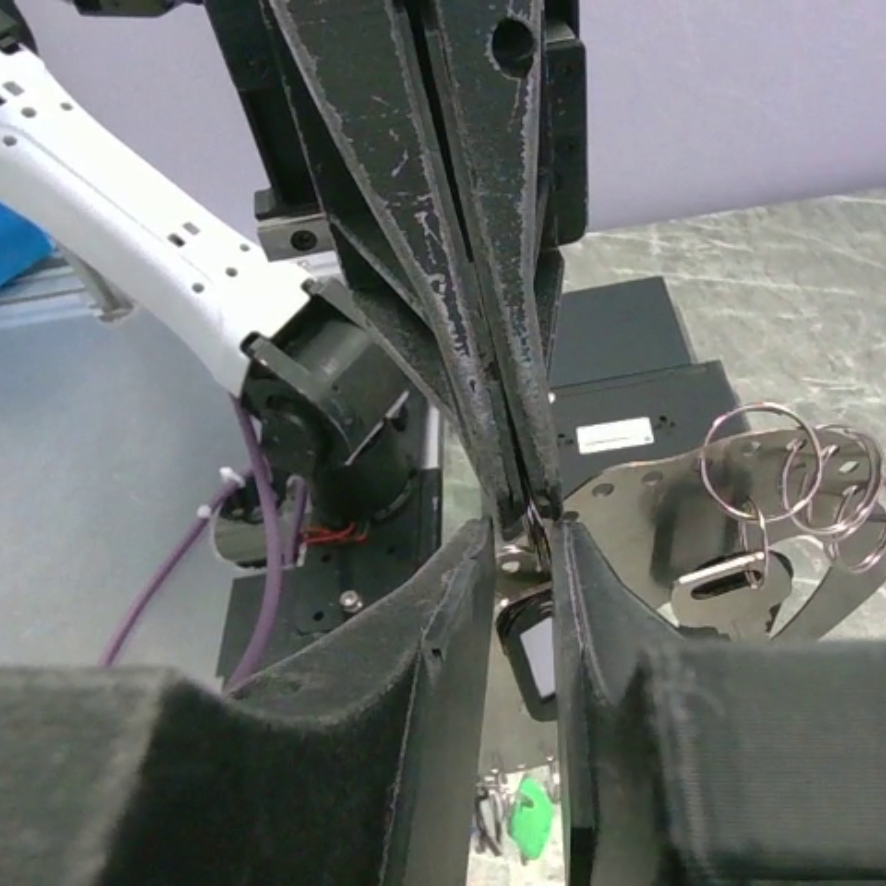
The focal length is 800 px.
<question>What distance is the green-tagged key @ (532, 816) from the camera at? A rough figure will do.</question>
<answer>37 cm</answer>
